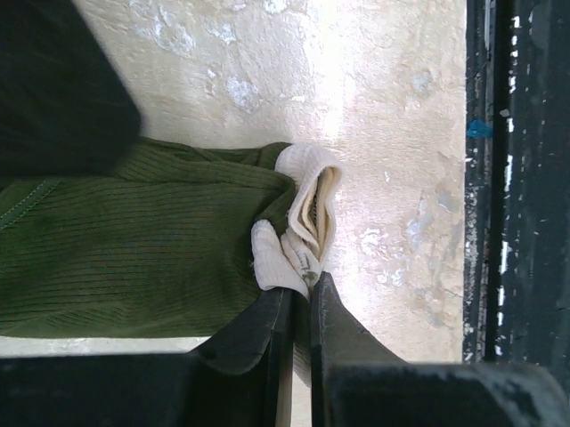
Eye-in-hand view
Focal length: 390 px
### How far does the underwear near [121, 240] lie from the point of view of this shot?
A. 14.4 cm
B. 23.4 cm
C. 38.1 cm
A

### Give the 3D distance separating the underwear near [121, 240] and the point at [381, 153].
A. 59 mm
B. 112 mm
B

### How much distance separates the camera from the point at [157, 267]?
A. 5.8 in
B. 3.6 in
A

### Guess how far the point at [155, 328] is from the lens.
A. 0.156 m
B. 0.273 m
A

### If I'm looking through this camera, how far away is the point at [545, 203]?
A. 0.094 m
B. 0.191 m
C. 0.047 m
B

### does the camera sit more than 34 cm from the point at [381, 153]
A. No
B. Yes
A

